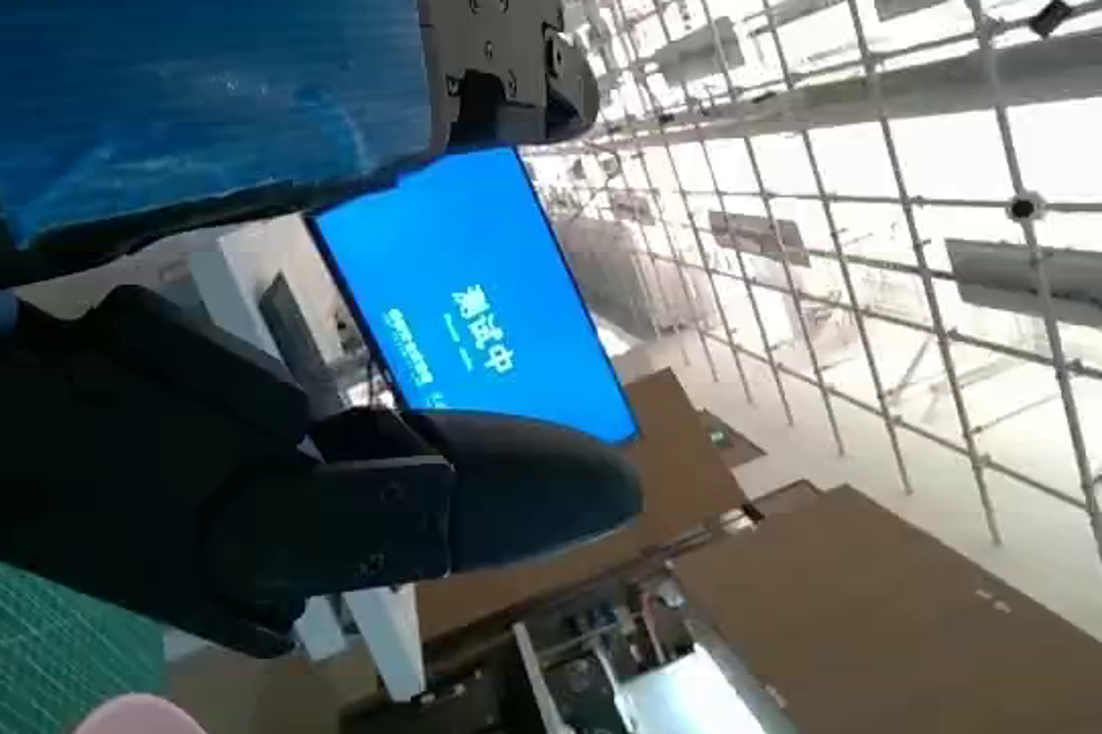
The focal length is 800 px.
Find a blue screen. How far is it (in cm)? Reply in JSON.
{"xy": [472, 308], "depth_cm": 127.2}
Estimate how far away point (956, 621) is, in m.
2.65
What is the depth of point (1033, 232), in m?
2.63
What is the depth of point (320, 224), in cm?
123.2
